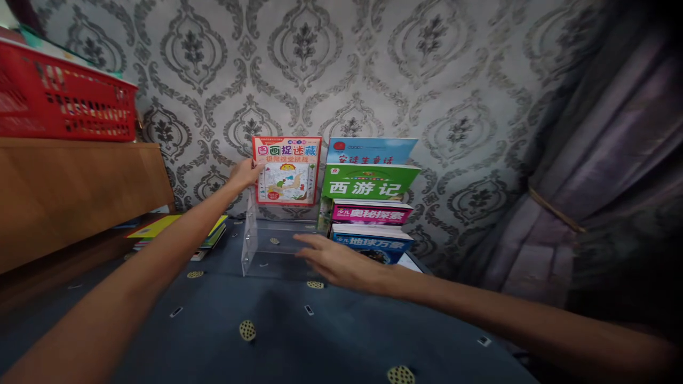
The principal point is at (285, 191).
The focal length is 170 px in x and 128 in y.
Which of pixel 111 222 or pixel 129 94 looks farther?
pixel 111 222

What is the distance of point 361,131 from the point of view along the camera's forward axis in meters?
0.581

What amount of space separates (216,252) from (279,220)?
0.312m

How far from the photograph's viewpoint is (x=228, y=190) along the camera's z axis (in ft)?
1.042

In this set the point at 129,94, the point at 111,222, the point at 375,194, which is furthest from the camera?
the point at 111,222

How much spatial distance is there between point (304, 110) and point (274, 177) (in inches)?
13.79

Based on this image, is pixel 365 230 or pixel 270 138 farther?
pixel 270 138

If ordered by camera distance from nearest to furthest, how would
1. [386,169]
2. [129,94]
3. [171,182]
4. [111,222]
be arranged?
[386,169] → [129,94] → [111,222] → [171,182]

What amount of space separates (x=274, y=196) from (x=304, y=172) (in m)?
0.122

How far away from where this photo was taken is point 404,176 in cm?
33.1

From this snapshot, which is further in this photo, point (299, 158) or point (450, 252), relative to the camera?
point (450, 252)

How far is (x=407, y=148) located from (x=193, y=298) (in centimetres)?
62.8

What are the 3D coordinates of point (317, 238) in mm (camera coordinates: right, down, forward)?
(57, 109, 295)

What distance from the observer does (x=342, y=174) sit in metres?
0.346

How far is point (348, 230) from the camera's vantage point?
13.62 inches

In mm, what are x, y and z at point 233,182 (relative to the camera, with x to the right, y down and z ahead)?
(-101, -24, 332)

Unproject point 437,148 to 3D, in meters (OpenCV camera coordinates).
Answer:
(0.540, -0.203, 0.596)

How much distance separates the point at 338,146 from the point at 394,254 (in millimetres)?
323

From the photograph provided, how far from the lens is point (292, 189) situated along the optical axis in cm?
45.8

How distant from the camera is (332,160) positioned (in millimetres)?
368

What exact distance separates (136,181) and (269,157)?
512 millimetres

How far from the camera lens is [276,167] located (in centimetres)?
43.6

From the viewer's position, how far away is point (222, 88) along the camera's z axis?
22.25 inches
